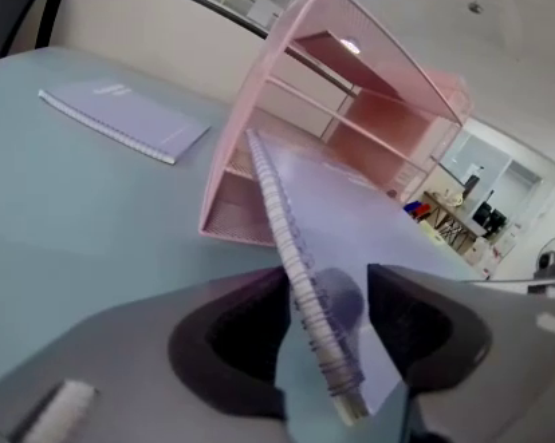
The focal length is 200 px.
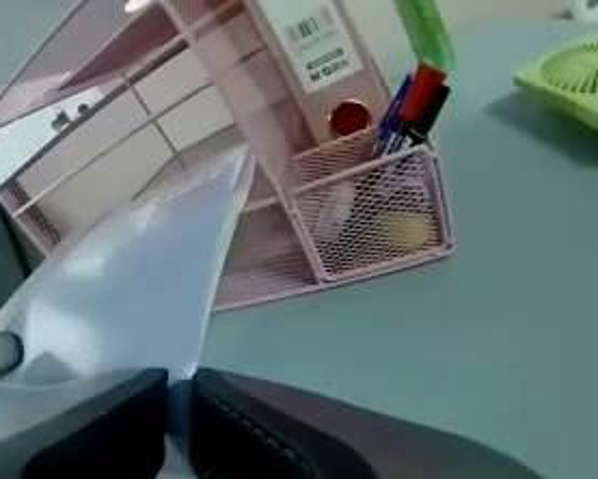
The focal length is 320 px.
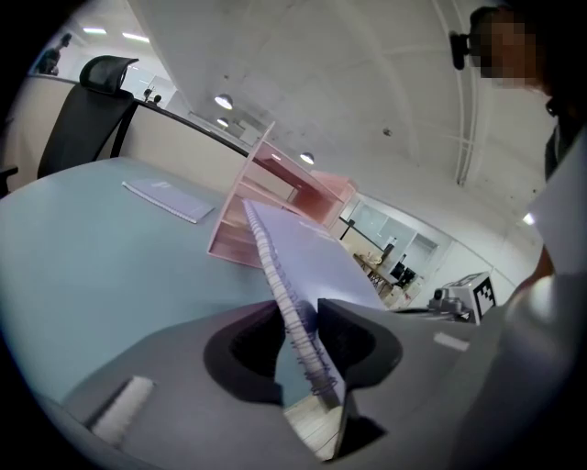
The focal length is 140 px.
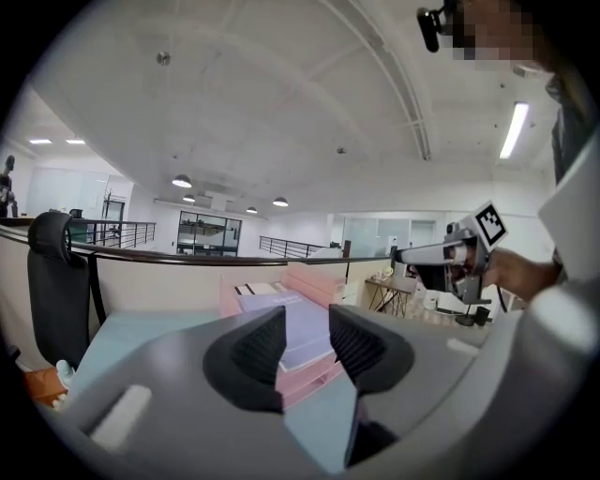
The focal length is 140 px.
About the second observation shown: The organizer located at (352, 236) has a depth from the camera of 22 centimeters.
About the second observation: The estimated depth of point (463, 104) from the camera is 37 centimeters.
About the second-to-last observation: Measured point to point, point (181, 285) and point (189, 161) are 65 centimeters apart.
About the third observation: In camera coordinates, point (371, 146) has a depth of 331 centimeters.
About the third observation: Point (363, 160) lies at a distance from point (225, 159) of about 445 centimeters.
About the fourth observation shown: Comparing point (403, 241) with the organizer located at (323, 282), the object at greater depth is point (403, 241).
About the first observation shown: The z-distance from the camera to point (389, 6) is 198 centimeters.
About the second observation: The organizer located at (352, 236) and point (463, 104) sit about 26 centimeters from each other.
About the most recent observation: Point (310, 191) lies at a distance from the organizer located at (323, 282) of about 476 centimeters.
